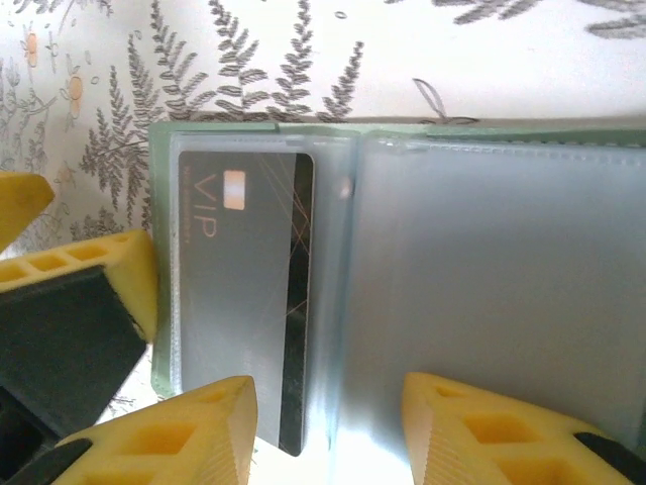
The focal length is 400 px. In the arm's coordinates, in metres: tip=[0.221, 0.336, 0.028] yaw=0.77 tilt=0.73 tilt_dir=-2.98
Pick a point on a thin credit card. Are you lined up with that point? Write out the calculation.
Thin credit card: at (245, 202)
Going straight down, the gripper lands at: (358, 376)
Gap right in the picture ≈ -0.034 m
Gap up in the picture ≈ 0.047 m
Picture right, in the arm's axes = (cos(yaw), sin(yaw)) = (cos(0.77), sin(0.77)) = (0.718, 0.696)
Picture up, in the arm's axes = (-sin(yaw), cos(yaw)) = (-0.696, 0.718)
Move = gap right * picture right + gap up * picture up = -0.034 * (0.718, 0.696) + 0.047 * (-0.696, 0.718) = (-0.057, 0.010) m
Goal = tip + move = (0.221, 0.336) + (-0.057, 0.010) = (0.164, 0.346) m
Distance to move = sqrt((-0.057)^2 + 0.010^2) = 0.058 m
Lined up (within 0.02 m)? 0.058 >= 0.02, so no
